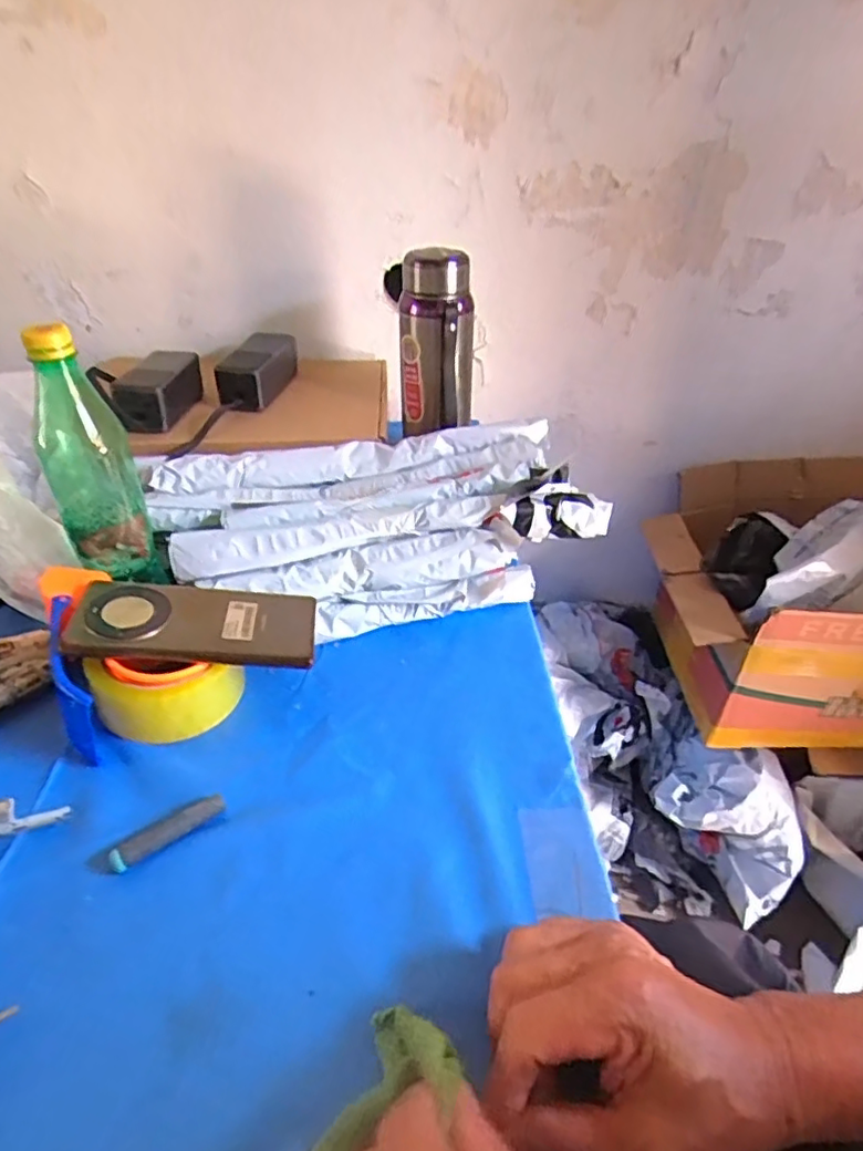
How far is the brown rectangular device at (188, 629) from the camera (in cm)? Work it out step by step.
Opposite edges: (67, 621), (315, 634)
Actual size ~ 18.0 cm
Apparent size = sqrt((315 - 67)**2 + (634 - 621)**2) = 248 px
Focal length ~ 660 px
Distance = focal length * actual size / apparent size = 660 * 18.0 / 248 = 47.9 cm
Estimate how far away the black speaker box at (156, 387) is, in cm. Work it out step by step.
Opposite edges: (110, 392), (203, 393)
Actual size ~ 10.1 cm
Apparent size = sqrt((203 - 110)**2 + (393 - 392)**2) = 93 px
Distance = focal length * actual size / apparent size = 660 * 10.1 / 93 = 71.7 cm
